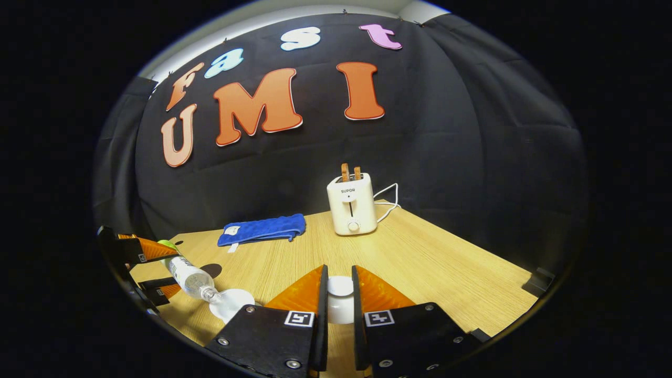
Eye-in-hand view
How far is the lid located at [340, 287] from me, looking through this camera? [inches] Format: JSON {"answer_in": 4.6}
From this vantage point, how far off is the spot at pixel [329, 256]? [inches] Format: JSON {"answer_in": 14.2}
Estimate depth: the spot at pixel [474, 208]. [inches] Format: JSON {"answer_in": 18.1}
